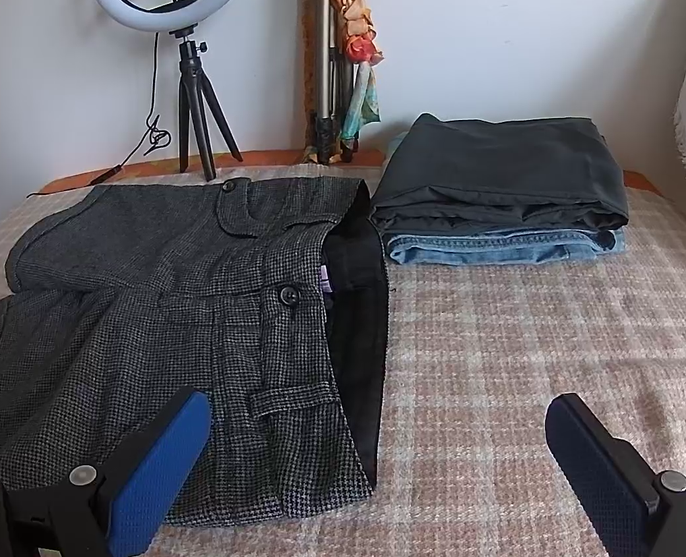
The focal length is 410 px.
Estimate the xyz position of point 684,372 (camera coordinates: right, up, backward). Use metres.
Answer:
(0.272, -0.078, -0.236)

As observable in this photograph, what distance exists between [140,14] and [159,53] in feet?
0.44

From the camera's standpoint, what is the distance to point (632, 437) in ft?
0.69

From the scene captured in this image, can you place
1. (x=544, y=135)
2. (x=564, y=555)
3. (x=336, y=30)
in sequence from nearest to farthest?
(x=564, y=555) < (x=544, y=135) < (x=336, y=30)

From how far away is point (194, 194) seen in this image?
48.5cm

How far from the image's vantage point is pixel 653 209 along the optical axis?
0.44 m

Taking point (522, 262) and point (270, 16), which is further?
point (270, 16)

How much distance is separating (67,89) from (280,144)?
1.541 feet

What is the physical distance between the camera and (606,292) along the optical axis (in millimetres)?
323

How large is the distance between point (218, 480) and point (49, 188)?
0.79m

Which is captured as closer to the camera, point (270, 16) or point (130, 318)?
point (130, 318)

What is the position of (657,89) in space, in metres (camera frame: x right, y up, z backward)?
(0.499, 0.305, -0.458)

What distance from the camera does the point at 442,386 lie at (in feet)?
0.87

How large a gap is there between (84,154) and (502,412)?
852 millimetres

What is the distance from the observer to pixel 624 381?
244 mm

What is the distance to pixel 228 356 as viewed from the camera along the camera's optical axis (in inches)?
10.90

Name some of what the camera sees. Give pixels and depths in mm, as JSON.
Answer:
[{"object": "bare bedspread", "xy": [536, 343], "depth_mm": 286}]

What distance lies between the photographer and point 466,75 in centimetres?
52.2
